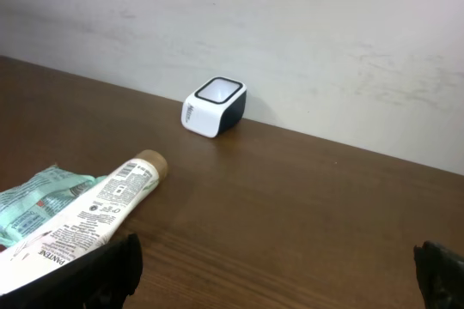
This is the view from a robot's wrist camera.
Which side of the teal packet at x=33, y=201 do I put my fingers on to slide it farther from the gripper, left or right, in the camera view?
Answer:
right
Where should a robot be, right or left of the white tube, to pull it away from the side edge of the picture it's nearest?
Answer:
right
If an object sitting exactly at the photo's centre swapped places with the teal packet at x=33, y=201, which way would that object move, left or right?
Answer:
left
